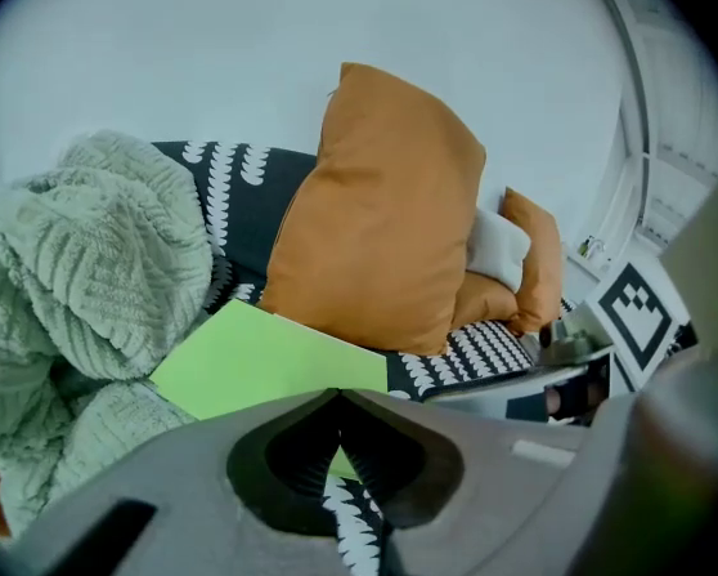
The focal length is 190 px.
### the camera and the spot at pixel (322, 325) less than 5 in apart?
no

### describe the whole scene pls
A gripper hovers over a seat or bed covered in black fabric with white leaf-like patterns, set against a pale wall. A bunched pale green textured blanket is on the left, a bright lime flat item lies in front of the gripper, and orange pillows plus a small whitish one sit behind it. On the right there's a black and white square marker and some cluttered items.

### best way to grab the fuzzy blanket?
pinch a raised fold and lift

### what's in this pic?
A wrist or gripper camera view of a couch or bed-like surface with orange pillows, a pale green fuzzy blanket and a bright green flat sheet or folder on a black and white patterned fabric.

